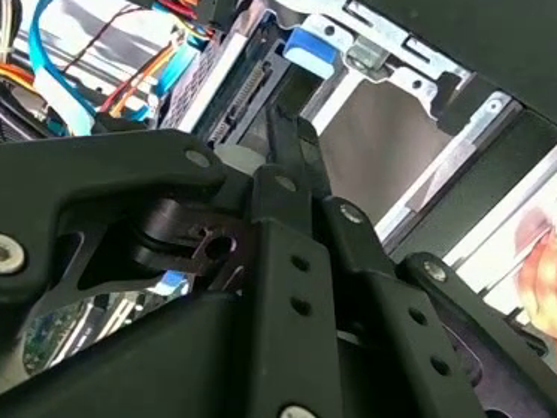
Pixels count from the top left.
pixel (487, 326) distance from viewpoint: 0.115 m.
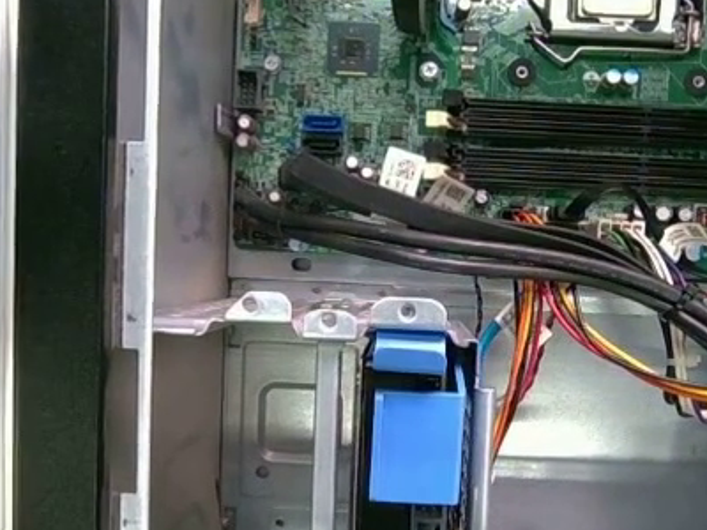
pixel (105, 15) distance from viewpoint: 0.149 m.
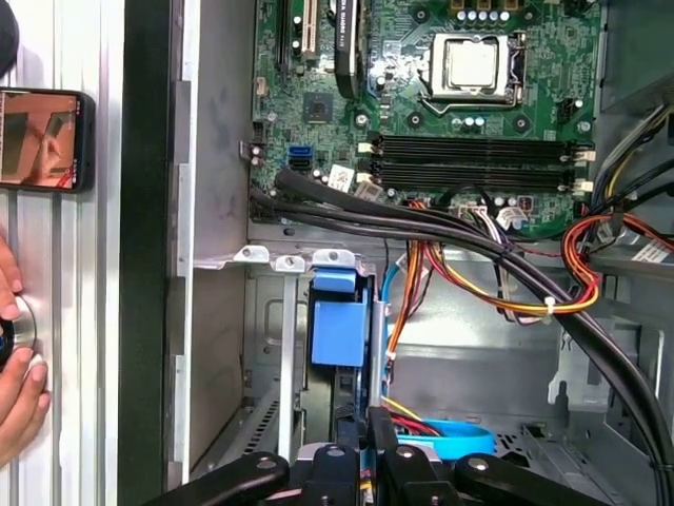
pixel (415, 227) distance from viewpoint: 0.241 m.
